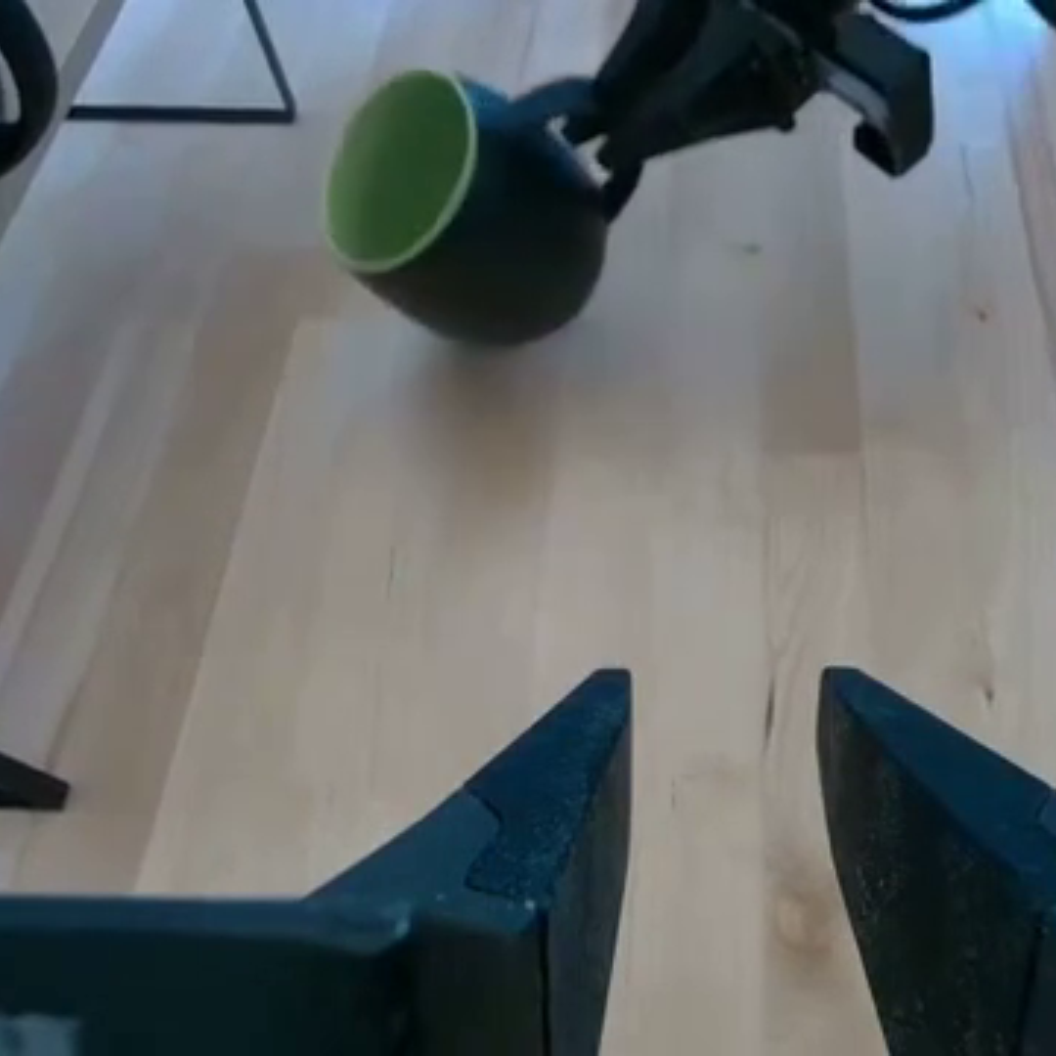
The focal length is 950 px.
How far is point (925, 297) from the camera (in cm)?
47.6
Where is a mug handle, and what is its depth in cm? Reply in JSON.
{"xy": [561, 101], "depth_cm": 37.4}
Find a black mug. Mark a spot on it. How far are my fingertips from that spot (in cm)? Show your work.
Where the fingertips would meet: at (721, 704), depth ≈ 11.0 cm
Black mug: at (470, 209), depth ≈ 35.1 cm
Ahead = object depth - fingertip depth = 35.1 - 11.0 = 24.1 cm
Right of the fingertips ≈ -7.0 cm
Down from the fingertips ≈ -14.1 cm
Straight-line distance = √(ahead² + right² + down²) = √(24.1² + (-7.0)² + (-14.1)²) = 28.8 cm
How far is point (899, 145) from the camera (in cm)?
35.3
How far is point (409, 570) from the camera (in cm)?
41.2
